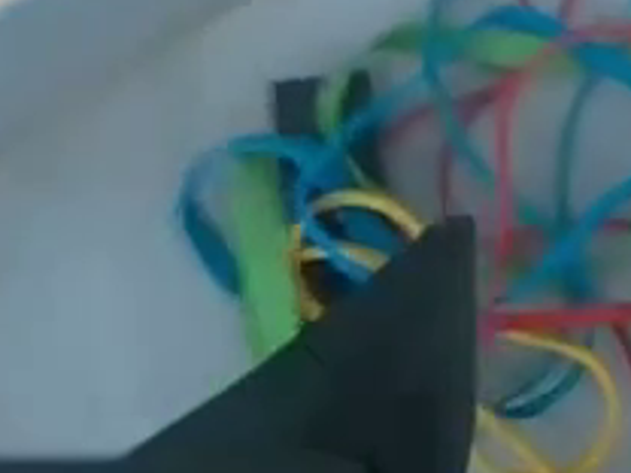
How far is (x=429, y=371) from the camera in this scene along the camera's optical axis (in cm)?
7.6

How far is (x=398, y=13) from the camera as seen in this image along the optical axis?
0.186 meters

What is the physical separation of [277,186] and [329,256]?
1.6 cm

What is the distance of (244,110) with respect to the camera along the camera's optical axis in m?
0.195

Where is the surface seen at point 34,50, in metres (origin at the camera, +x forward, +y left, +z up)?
(0.166, 0.044, 0.031)

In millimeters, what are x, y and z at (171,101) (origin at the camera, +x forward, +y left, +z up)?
(199, 27, 27)

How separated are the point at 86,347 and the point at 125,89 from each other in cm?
5.2

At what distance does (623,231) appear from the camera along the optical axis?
7.05 inches

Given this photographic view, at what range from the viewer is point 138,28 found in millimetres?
179

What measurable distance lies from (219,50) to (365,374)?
0.134 meters

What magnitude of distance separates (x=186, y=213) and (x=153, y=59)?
31 mm

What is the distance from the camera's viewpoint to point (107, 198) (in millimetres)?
205

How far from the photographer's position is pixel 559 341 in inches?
7.05

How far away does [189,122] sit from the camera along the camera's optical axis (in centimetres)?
19.9

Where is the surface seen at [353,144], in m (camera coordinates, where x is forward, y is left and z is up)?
(0.176, -0.007, 0.017)

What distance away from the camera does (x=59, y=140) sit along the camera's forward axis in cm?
20.4

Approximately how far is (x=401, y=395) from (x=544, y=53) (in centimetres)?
12.1
